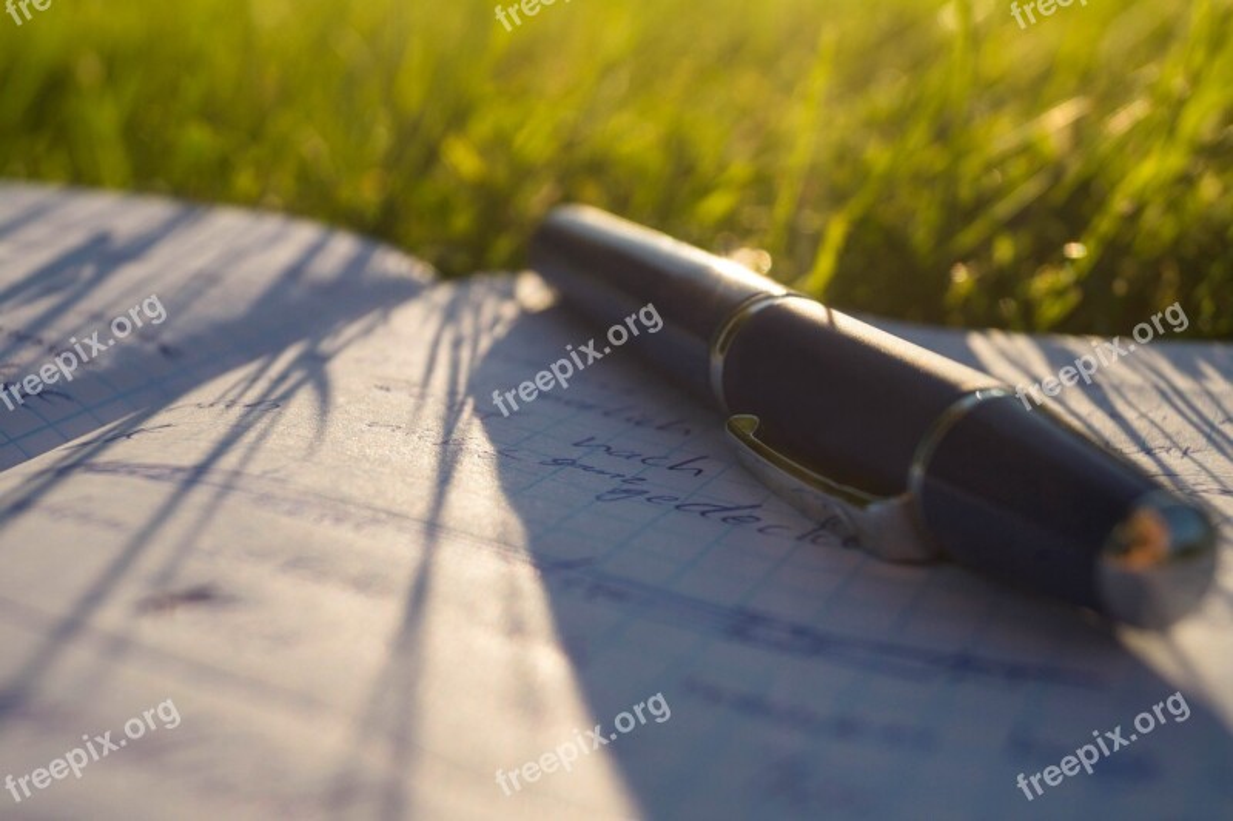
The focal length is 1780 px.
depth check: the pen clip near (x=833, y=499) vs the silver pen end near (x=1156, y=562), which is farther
the pen clip
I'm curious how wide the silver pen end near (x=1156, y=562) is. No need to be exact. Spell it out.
one centimetre
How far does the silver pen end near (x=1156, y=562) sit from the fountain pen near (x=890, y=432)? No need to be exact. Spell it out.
four centimetres
